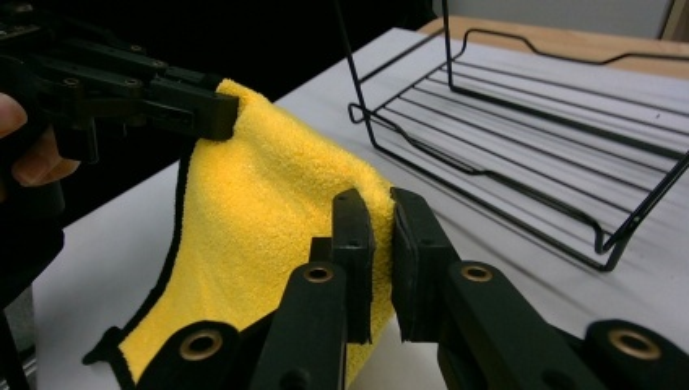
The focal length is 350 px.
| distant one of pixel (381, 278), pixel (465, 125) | Pixel (465, 125) |
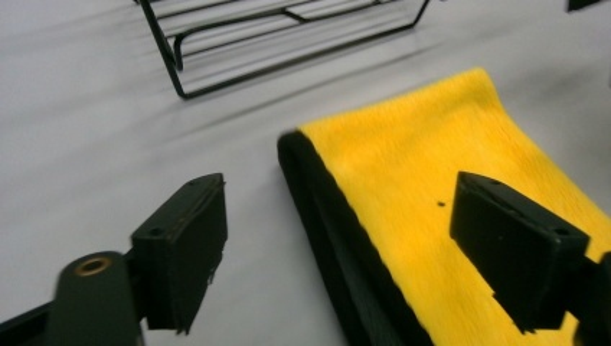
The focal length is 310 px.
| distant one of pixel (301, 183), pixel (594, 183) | Pixel (594, 183) |
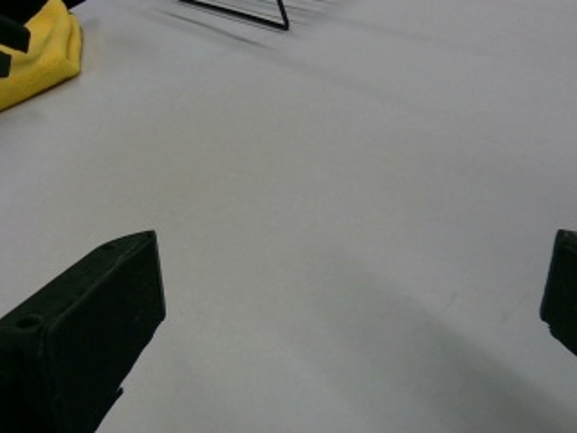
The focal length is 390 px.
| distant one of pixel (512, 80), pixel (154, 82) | Pixel (154, 82) |
